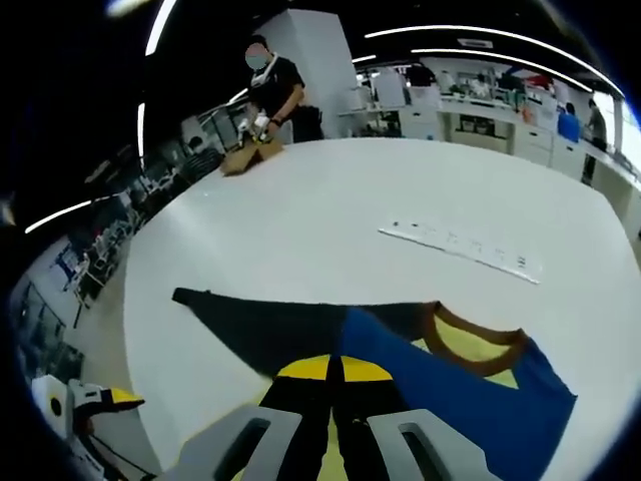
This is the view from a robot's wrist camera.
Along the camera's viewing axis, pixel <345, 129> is 2459 mm out.
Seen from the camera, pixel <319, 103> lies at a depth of 2107 mm.
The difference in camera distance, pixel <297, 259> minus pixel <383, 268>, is 62 mm.
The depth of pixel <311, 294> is 303 mm.
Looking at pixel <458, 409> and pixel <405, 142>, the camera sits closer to pixel <458, 409>.
